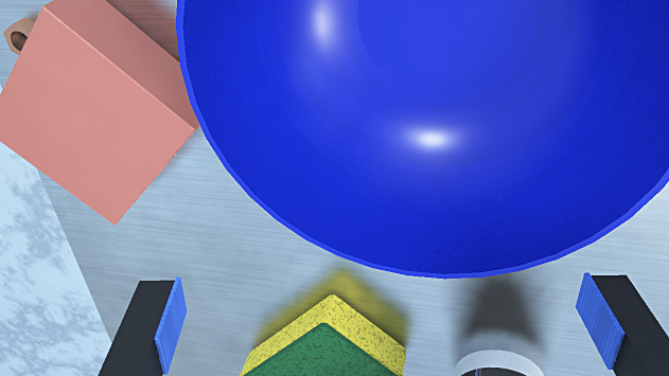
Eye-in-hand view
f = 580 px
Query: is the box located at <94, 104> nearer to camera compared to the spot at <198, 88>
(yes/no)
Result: no
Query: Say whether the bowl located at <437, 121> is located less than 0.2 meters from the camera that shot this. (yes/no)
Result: no
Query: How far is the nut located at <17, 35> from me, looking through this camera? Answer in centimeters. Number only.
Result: 33.5
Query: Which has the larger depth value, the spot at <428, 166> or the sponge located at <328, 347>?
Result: sponge located at <328, 347>
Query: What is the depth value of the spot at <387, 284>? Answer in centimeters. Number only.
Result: 38.9
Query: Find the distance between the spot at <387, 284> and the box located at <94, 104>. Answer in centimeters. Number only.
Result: 21.3
